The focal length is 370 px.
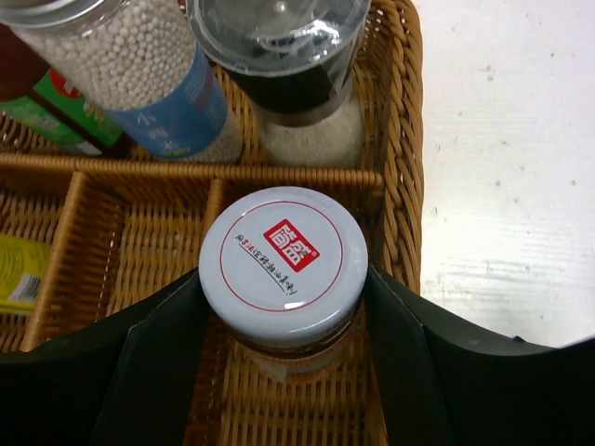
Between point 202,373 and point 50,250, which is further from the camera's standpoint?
point 50,250

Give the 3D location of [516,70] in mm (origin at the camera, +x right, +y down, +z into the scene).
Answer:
(153, -110, 254)

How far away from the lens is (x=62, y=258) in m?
0.196

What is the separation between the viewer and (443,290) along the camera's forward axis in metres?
0.222

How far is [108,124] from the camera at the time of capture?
0.235 meters

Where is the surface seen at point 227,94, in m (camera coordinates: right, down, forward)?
(-0.052, -0.096, 0.265)

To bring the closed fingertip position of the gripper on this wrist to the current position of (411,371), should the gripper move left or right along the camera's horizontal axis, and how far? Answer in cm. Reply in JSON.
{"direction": "right", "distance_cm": 3.1}

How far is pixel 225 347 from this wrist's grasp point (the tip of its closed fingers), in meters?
0.093

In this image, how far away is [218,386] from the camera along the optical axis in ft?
0.680

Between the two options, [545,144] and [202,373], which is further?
[545,144]

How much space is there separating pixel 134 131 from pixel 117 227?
3.28 inches

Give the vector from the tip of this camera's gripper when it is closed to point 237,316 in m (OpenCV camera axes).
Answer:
(-0.016, 0.011, -0.027)

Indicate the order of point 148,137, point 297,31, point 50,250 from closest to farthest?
point 297,31
point 148,137
point 50,250

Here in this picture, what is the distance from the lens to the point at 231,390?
213mm

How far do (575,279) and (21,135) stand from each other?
1.270ft

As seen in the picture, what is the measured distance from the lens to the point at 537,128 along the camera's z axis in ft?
0.792

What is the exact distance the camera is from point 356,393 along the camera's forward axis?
205mm

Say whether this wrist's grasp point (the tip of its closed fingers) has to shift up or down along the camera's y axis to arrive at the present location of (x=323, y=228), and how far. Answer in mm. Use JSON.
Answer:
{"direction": "up", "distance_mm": 19}

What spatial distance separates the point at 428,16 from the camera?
274 millimetres

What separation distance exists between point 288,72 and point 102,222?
0.552 ft

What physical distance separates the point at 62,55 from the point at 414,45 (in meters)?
0.167

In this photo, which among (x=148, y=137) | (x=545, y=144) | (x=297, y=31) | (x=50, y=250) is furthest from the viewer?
(x=545, y=144)

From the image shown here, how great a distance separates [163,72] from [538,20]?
26.9 centimetres

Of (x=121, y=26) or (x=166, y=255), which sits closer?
(x=121, y=26)

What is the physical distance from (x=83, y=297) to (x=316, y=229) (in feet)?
0.526

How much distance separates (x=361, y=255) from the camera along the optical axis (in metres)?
0.131

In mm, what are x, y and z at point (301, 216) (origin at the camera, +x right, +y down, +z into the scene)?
(1, -3, 140)
